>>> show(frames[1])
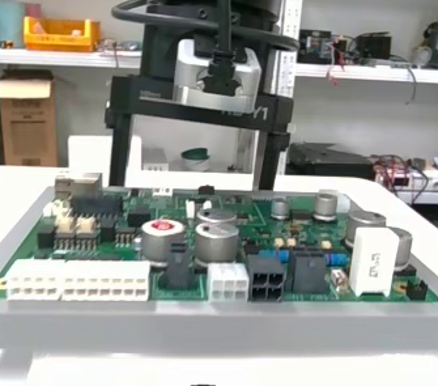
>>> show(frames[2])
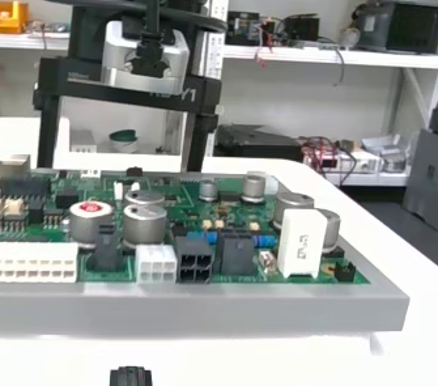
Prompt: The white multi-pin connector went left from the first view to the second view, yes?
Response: Yes

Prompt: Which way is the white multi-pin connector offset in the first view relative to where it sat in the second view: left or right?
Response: Right

